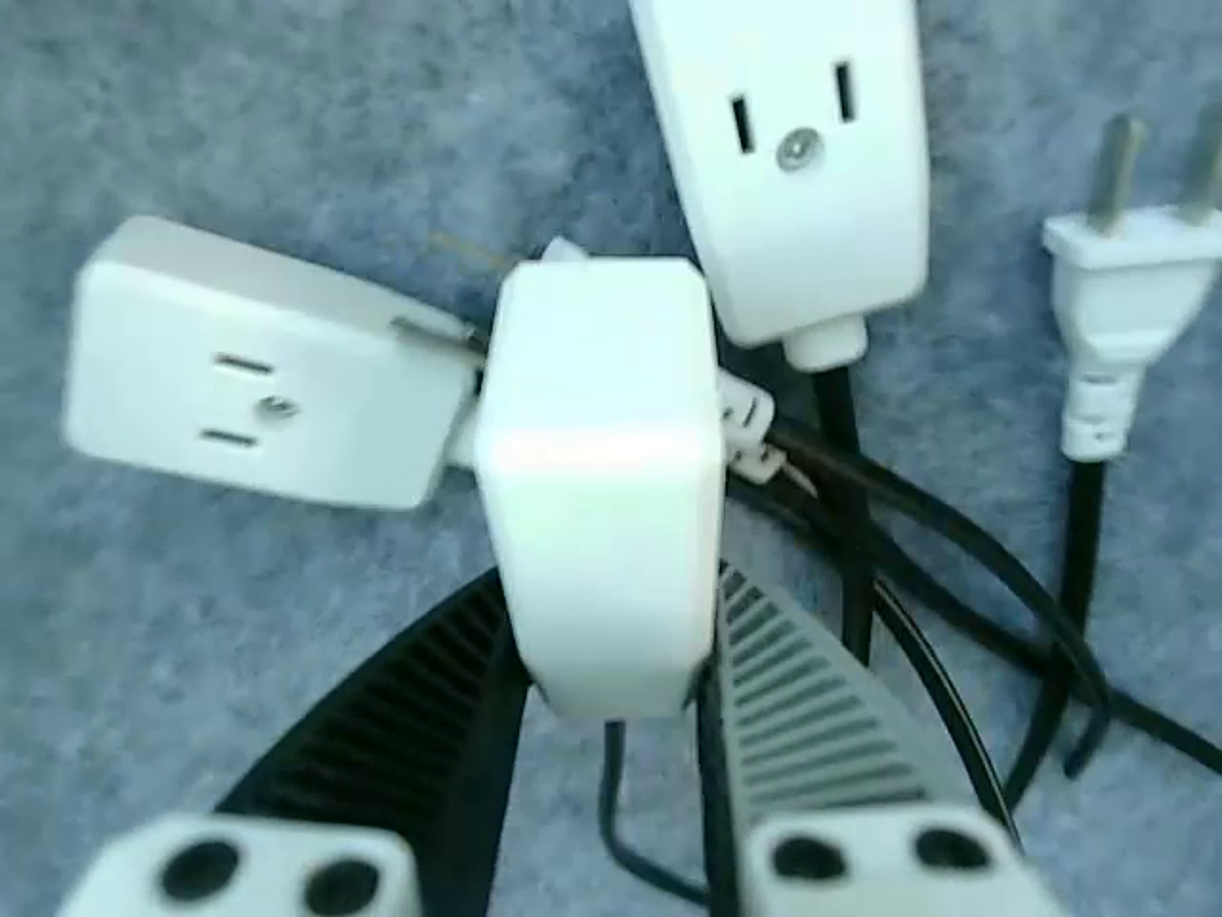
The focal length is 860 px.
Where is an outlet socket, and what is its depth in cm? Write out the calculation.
Location: (251, 373)
Edges: (250, 489), (296, 261)
Apparent size = √((296 − 250)² + (489 − 261)²) = 233 px
Real size ≈ 3.2 cm
Distance from the camera = focal length × real size ÷ apparent size = 860 × 3.2 ÷ 233 = 11.8 cm
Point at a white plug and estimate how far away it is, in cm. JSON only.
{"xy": [602, 480], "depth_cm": 8.3}
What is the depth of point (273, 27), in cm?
11.2
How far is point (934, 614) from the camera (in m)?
0.16
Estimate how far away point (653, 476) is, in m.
0.08
